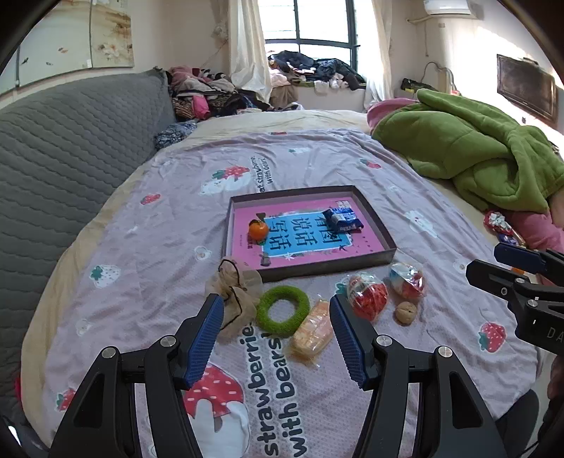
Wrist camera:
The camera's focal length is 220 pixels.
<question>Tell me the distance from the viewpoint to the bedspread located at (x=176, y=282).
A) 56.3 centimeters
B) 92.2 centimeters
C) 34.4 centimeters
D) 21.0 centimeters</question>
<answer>C</answer>
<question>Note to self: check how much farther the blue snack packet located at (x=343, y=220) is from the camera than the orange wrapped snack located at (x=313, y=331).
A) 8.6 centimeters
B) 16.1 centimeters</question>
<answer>B</answer>
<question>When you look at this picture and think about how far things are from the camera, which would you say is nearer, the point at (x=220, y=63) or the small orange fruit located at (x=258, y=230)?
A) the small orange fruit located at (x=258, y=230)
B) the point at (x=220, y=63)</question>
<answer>A</answer>
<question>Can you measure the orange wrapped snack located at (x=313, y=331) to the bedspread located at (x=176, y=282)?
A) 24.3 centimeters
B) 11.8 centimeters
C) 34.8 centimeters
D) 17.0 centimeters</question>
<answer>A</answer>
